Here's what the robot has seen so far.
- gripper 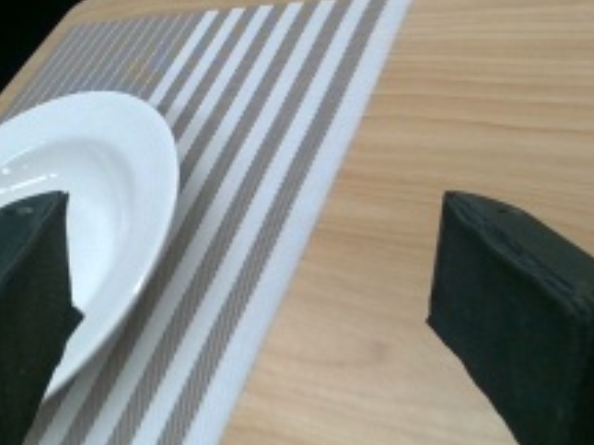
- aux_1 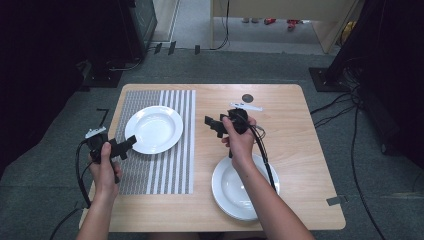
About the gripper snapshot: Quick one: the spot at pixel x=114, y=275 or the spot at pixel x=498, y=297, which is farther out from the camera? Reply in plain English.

The spot at pixel x=114, y=275, I'd say.

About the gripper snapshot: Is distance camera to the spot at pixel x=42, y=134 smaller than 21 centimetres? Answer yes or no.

No

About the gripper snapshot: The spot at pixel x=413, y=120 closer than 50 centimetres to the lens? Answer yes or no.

Yes

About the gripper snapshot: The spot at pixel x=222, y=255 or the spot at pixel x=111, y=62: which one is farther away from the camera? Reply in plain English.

It's the spot at pixel x=111, y=62.

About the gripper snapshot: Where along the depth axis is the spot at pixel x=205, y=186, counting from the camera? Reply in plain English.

About 31.1 centimetres from the camera.

